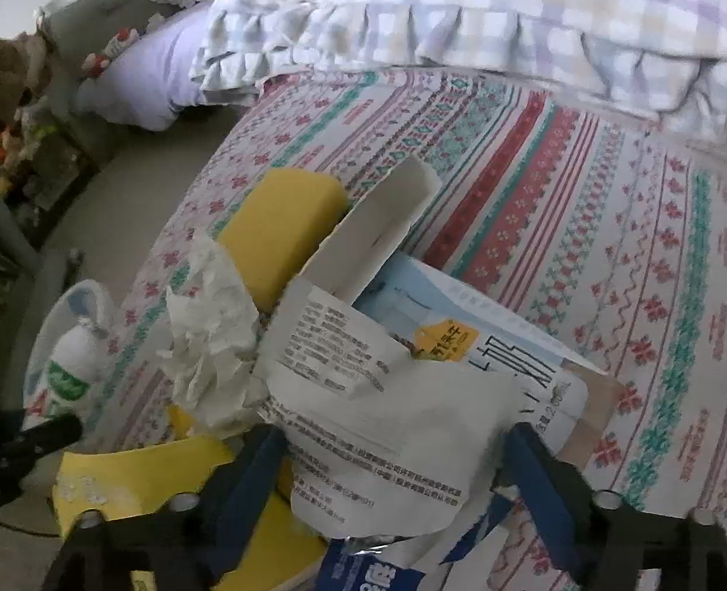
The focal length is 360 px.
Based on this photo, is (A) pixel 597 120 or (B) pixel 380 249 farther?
(A) pixel 597 120

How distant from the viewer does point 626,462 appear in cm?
12.2

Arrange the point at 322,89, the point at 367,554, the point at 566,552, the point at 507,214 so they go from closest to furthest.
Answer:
1. the point at 566,552
2. the point at 367,554
3. the point at 507,214
4. the point at 322,89

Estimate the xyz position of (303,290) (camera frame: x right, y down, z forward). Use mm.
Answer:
(-22, -2, 134)

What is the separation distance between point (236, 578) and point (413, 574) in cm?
6.6

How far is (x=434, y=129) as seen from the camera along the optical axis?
0.852 ft

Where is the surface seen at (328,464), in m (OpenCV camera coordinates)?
(-0.012, 0.052, 0.105)

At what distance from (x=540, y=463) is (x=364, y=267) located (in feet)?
0.335

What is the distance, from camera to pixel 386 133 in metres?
0.268

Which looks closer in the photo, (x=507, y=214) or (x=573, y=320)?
(x=573, y=320)

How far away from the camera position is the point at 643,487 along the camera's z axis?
0.113 m

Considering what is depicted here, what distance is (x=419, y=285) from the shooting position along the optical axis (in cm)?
15.7

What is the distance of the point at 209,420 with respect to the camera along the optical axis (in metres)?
0.130

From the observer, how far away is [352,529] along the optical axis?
96 mm

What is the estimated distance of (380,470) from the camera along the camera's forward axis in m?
0.101

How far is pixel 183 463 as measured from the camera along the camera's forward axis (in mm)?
111

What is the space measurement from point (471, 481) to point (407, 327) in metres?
0.068

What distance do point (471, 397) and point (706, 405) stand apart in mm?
143

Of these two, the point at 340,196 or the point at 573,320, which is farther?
the point at 340,196

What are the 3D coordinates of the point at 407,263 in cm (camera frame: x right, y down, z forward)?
(2.0, -1.5, 16.2)

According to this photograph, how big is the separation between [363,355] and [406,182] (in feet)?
0.293

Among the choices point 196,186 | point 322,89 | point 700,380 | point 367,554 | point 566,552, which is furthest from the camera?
point 322,89

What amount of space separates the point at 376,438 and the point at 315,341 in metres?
0.039
